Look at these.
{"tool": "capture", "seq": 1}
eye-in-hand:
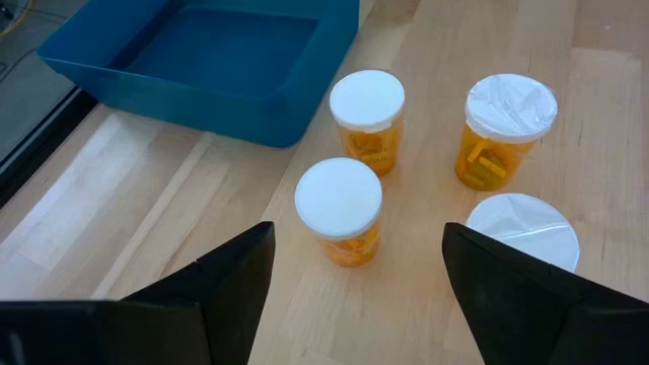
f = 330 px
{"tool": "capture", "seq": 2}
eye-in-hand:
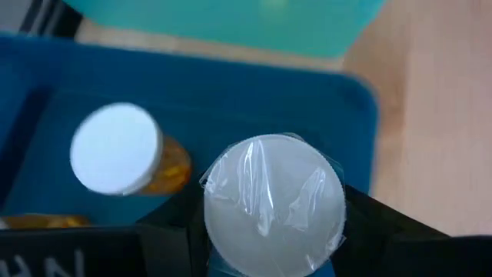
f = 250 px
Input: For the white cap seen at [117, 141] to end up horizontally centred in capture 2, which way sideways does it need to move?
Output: right
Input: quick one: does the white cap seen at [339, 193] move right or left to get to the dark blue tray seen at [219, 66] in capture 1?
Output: left
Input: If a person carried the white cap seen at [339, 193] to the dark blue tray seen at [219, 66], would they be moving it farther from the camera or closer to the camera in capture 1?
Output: farther
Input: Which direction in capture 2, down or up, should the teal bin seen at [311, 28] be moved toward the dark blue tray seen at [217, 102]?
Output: down
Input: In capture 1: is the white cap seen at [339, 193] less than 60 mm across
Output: yes
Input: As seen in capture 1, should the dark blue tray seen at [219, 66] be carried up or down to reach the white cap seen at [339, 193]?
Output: down
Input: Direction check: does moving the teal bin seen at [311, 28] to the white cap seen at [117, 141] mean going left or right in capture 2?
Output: left
